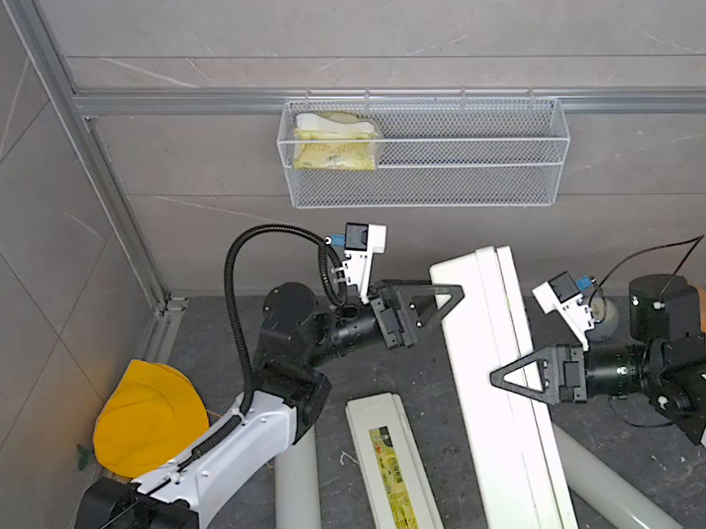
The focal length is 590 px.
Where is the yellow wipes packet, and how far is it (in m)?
(323, 142), 0.886 m
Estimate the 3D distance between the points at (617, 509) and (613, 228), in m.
0.555
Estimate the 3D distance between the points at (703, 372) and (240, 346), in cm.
47.1
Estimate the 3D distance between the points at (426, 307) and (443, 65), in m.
0.408
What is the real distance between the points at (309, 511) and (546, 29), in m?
0.787
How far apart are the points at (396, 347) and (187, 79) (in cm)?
58.9
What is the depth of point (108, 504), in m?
0.462
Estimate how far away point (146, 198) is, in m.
1.092
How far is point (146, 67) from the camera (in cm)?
91.0
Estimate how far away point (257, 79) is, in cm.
91.6
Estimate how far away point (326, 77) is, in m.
0.911
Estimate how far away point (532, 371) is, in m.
0.644
